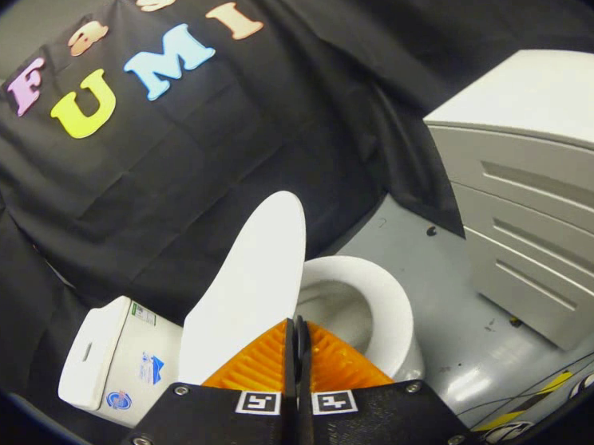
Query: At what distance from the camera does pixel (323,151) appear in millimetres? A rough figure will do. Spell it out.
Result: one thousand one hundred twenty-seven millimetres
Query: Farther one, pixel (374,119) or the tank seen at (118,362)?
Result: pixel (374,119)
Query: So how far away from us is pixel (338,228) in this picture in millimetres? A rough figure will do. Spell it out.
Result: one thousand two hundred thirty-four millimetres
